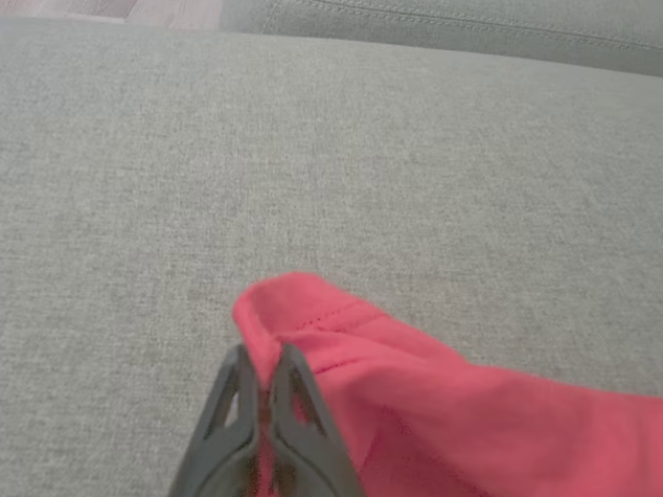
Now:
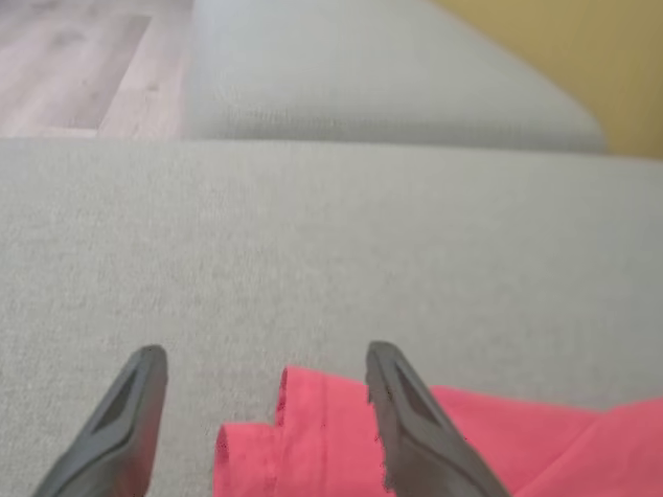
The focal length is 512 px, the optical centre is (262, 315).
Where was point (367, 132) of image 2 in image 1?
[465, 34]
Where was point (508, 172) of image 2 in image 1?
out of view
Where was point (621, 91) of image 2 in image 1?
out of view
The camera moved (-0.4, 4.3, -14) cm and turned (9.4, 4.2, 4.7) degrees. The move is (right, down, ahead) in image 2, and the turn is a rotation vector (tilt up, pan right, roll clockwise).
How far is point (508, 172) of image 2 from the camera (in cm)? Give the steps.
In image 1: out of view, so can't triangulate
Estimated depth ≈ 42.4 cm
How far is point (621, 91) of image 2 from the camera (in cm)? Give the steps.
In image 1: out of view, so can't triangulate
Estimated depth ≈ 70.5 cm
